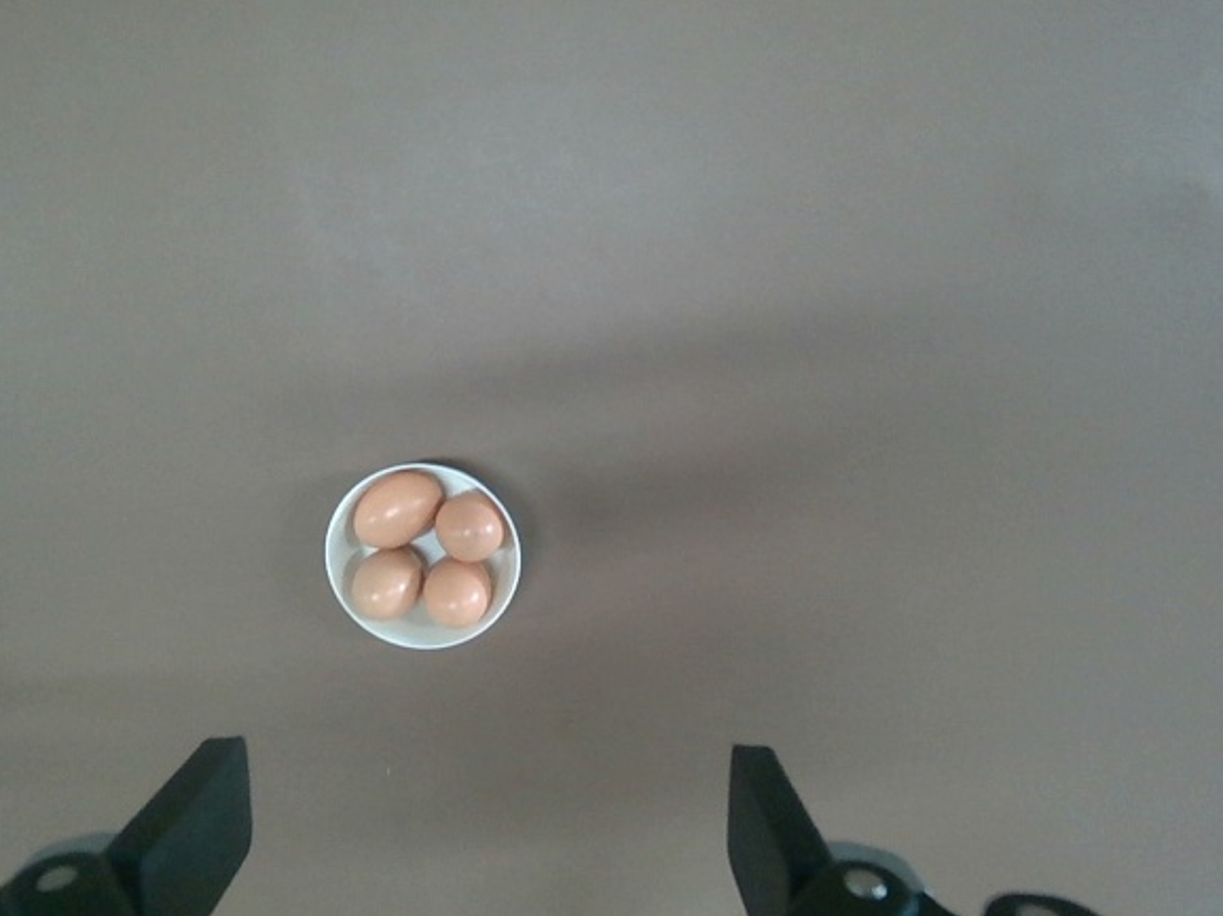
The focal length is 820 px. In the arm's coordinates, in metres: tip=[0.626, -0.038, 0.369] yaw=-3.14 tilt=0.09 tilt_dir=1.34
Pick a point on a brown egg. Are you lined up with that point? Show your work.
Brown egg: at (398, 508)
Going straight down, the gripper lands at: (540, 438)
Offset right in the image ≈ -0.086 m
Offset up in the image ≈ -0.036 m
Image right, in the arm's axes = (cos(yaw), sin(yaw)) = (cos(-3.14), sin(-3.14)) = (-1.000, -0.002)
Image up, in the arm's axes = (-sin(yaw), cos(yaw)) = (0.002, -1.000)
Move = offset right · image right + offset up · image up = -0.086 · (-1.000, -0.002) + (-0.036) · (0.002, -1.000) = (0.086, 0.036) m
Target = tip + move = (0.626, -0.038) + (0.086, 0.036) = (0.712, -0.002) m
Length of the move = √(0.086² + 0.036²) = 0.093 m
Lined up (within 0.02 m)? 0.093 ≥ 0.02, so no
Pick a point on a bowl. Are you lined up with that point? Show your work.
Bowl: at (411, 631)
Going straight down, the gripper lands at: (540, 438)
Offset right in the image ≈ -0.082 m
Offset up in the image ≈ -0.117 m
Image right, in the arm's axes = (cos(yaw), sin(yaw)) = (cos(-3.14), sin(-3.14)) = (-1.000, -0.002)
Image up, in the arm's axes = (-sin(yaw), cos(yaw)) = (0.002, -1.000)
Move = offset right · image right + offset up · image up = -0.082 · (-1.000, -0.002) + (-0.117) · (0.002, -1.000) = (0.082, 0.117) m
Target = tip + move = (0.626, -0.038) + (0.082, 0.117) = (0.708, 0.079) m
Length of the move = √(0.082² + 0.117²) = 0.143 m
Lined up (within 0.02 m)? 0.143 ≥ 0.02, so no
